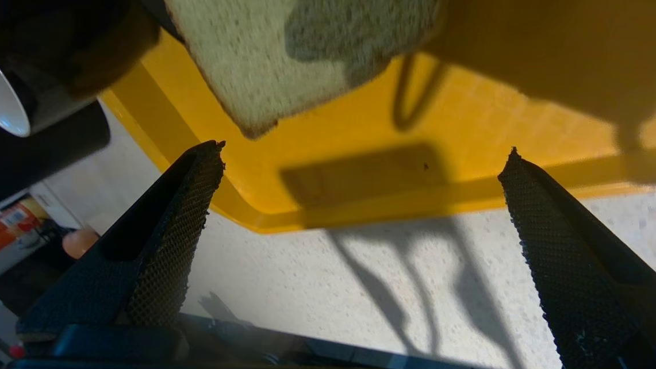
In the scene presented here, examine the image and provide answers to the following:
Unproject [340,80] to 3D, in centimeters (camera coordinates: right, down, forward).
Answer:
(0.5, -4.2, 14.8)

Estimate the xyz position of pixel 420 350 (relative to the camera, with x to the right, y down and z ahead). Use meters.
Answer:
(0.078, 0.140, 0.315)

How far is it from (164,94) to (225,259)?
0.192m

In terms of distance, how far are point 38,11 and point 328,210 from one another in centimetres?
18.9

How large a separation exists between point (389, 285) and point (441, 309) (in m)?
0.040

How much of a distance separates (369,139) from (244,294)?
0.302 m

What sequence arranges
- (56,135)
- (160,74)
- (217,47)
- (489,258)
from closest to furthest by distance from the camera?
(217,47) < (489,258) < (160,74) < (56,135)

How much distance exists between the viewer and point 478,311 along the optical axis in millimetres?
248

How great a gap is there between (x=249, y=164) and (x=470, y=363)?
0.751ft

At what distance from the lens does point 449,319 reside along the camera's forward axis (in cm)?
26.8

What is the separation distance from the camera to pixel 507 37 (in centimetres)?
13.9

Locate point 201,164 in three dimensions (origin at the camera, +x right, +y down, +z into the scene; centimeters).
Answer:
(-3.5, -0.6, 10.2)

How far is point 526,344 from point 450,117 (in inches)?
6.75

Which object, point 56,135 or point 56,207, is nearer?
point 56,135

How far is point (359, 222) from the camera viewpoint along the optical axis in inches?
9.12

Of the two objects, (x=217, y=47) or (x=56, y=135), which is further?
(x=56, y=135)

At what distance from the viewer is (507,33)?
138 mm

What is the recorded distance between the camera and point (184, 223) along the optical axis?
0.091 metres

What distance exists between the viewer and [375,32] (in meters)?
0.129

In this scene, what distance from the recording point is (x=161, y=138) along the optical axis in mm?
283

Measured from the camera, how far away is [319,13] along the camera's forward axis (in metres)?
0.136

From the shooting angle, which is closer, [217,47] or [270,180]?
[217,47]

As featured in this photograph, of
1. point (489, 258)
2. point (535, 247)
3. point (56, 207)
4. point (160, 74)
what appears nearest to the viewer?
point (535, 247)
